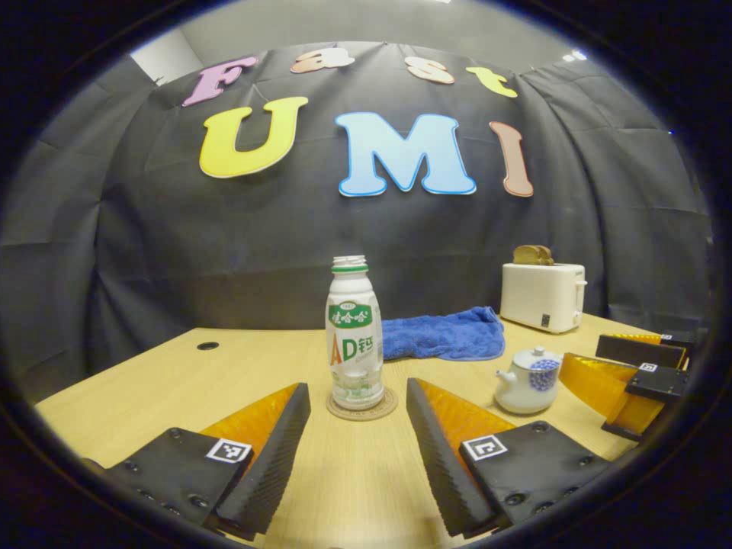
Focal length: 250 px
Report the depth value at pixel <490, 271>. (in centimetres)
roughly 67.7 cm

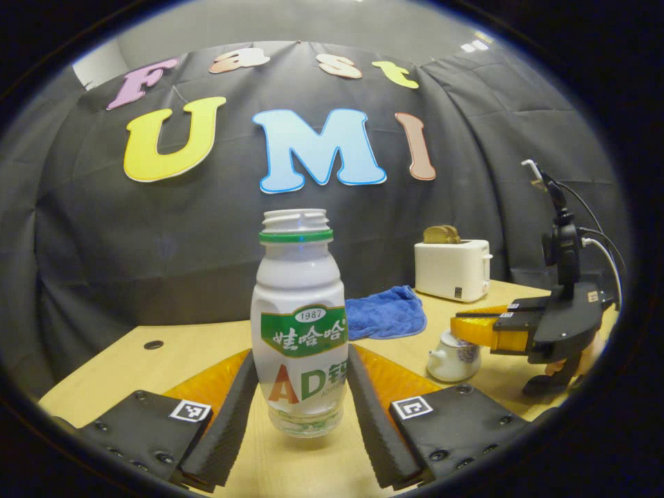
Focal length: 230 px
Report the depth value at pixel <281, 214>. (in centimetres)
roughly 9.8 cm

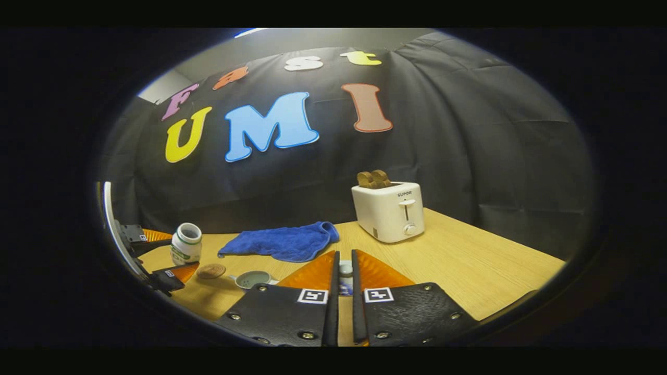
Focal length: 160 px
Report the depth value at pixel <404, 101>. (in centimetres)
roughly 42.3 cm

